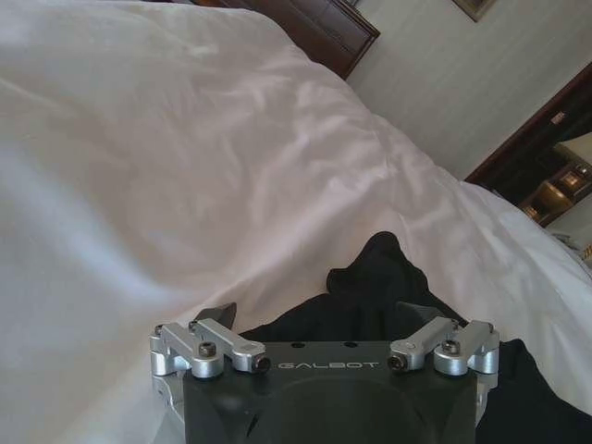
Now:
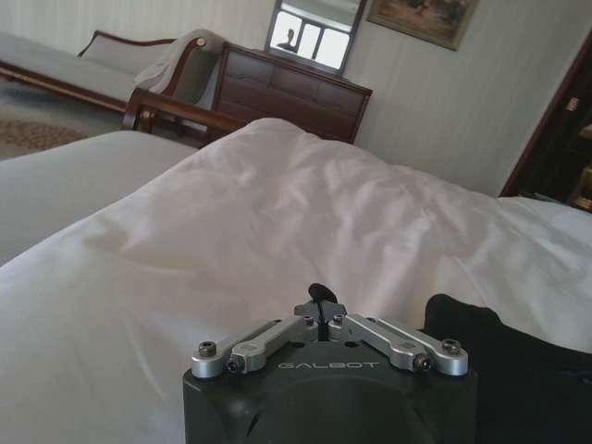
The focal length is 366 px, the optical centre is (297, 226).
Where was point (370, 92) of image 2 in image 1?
[377, 33]
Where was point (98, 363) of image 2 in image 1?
out of view
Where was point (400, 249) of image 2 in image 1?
[347, 186]
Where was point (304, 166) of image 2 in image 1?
[279, 72]
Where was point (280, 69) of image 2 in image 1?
out of view
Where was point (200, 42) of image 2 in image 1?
out of view
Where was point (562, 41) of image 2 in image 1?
[576, 50]
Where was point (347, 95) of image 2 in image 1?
[353, 28]
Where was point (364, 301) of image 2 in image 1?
[286, 221]
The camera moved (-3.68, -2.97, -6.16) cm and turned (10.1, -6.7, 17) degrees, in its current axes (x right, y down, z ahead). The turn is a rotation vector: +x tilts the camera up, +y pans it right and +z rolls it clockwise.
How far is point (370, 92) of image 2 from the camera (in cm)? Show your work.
Same point in image 1: (377, 33)
Lens distortion: small
Without the rotation = (377, 33) rotated by (-10.1, 6.7, -17) degrees = (366, 85)
Disparity in y = 85 - 92 = -7 px, too small to triangulate
Estimated depth ~ 275.9 cm
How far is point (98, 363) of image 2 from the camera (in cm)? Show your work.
Same point in image 1: out of view, so can't triangulate
Estimated depth ~ 19.6 cm
